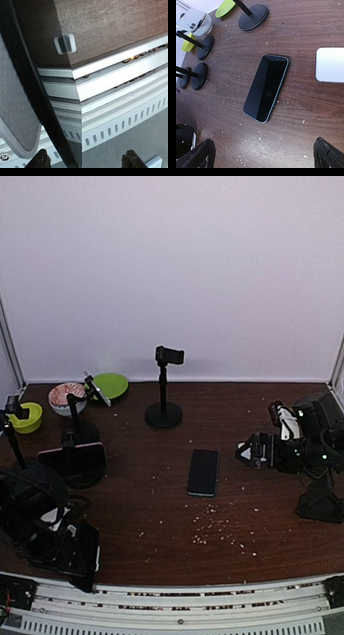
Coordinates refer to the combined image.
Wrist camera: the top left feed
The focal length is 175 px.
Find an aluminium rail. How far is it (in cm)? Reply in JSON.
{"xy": [147, 73], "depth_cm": 20.9}
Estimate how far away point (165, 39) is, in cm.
19.6
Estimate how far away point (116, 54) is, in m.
0.18
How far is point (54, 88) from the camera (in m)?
0.16
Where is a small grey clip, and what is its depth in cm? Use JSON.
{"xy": [64, 43], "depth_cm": 12.8}
